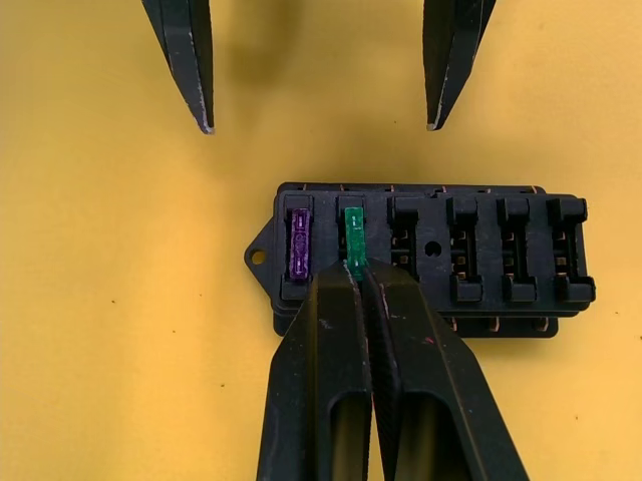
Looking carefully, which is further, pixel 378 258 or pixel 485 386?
pixel 378 258

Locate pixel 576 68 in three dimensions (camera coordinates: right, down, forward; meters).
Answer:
(0.101, -0.068, 0.152)

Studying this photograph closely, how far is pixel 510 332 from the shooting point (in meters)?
0.127

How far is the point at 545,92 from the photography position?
0.491ft

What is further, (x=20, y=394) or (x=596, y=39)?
(x=596, y=39)

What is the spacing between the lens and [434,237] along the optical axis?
11.1cm

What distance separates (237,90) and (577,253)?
0.124 m

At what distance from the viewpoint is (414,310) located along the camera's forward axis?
72mm

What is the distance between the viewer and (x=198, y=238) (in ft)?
0.443

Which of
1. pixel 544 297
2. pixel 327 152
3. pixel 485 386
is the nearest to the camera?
pixel 485 386

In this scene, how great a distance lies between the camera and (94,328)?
129 millimetres

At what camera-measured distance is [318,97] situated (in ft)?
0.484

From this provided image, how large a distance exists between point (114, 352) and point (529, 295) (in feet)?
0.416

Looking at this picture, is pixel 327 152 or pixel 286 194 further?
pixel 327 152

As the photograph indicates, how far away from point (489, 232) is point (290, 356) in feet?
0.241

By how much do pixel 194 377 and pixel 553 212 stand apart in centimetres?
12.0

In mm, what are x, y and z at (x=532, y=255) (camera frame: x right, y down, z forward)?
(60, 4, 110)

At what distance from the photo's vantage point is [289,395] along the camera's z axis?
0.197 feet

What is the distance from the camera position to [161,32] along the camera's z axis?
0.106 m

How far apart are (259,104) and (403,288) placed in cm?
9.7

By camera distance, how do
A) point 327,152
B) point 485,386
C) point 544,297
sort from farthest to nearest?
point 327,152 → point 544,297 → point 485,386

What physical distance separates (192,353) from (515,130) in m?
0.140

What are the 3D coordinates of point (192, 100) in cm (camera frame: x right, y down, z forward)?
(-3.8, -4.2, 11.8)
